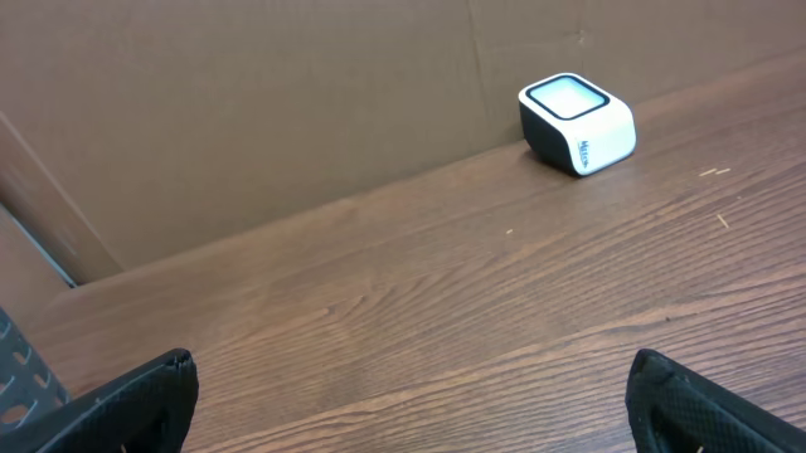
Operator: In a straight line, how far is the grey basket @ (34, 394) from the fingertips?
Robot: 298 mm from the fingertips.
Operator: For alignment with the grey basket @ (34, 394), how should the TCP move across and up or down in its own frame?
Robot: It's 238 mm left and 138 mm down in the gripper's frame.
